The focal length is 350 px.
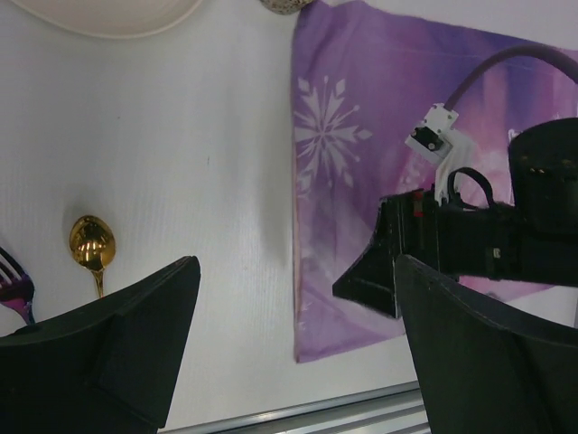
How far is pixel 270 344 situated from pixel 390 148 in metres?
0.28

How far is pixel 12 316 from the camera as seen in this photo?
0.29 m

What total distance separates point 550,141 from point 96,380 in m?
0.26

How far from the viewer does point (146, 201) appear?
324 millimetres

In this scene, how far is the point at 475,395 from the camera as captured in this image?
82 millimetres

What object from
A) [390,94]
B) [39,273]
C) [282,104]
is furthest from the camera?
[390,94]

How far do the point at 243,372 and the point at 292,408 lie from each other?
3.48 inches

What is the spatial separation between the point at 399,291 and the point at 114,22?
0.32 meters

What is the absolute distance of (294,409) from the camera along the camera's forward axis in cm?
42.0

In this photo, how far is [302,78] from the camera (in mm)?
382

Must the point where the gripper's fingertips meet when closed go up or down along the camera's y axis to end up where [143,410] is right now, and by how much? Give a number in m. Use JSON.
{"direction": "down", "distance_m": 0.034}

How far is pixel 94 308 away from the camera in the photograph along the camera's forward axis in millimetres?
89

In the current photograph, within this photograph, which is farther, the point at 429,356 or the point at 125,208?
the point at 125,208

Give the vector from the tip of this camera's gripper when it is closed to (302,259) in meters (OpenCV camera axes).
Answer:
(0.010, 0.028, 0.251)

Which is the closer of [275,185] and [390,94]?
[275,185]

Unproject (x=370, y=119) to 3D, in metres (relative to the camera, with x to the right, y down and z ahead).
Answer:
(0.093, -0.118, 0.426)

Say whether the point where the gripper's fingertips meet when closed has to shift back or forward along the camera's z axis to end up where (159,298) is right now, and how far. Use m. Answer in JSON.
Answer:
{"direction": "back", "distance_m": 0.042}

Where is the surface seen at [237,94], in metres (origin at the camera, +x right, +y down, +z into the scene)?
(-0.056, -0.123, 0.352)

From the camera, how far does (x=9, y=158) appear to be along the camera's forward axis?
277 mm

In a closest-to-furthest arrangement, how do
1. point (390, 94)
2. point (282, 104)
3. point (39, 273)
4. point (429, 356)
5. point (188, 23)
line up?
1. point (429, 356)
2. point (39, 273)
3. point (188, 23)
4. point (282, 104)
5. point (390, 94)

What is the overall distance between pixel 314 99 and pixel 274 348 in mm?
281

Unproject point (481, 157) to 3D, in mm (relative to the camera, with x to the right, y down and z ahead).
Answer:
(280, -89, 521)

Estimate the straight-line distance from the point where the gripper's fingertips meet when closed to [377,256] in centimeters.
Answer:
17.3

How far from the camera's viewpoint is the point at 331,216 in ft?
1.35

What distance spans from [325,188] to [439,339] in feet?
1.02

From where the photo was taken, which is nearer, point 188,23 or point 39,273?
point 39,273

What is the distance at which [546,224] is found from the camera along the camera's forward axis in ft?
0.76
